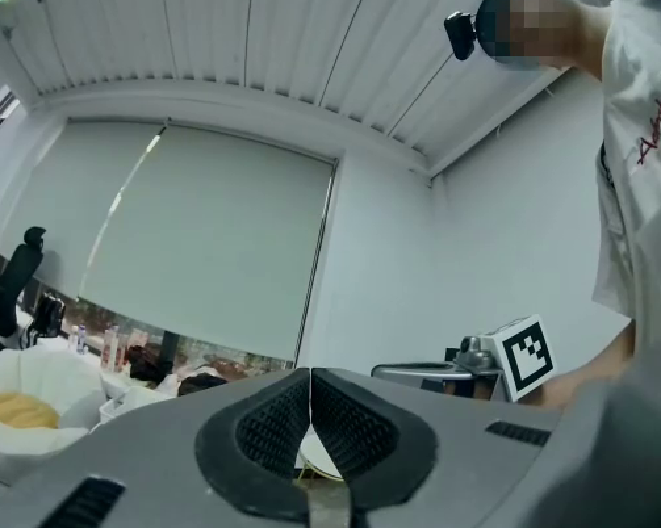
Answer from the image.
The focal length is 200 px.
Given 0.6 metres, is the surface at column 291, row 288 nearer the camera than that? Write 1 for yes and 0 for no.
0
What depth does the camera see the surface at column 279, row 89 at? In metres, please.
1.437 metres.
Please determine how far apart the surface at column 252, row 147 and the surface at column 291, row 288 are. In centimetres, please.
131.0 centimetres.
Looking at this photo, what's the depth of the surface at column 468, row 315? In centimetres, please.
131.1 centimetres.
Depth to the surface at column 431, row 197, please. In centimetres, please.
191.3 centimetres.
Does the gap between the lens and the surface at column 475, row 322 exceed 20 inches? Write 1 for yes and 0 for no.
1
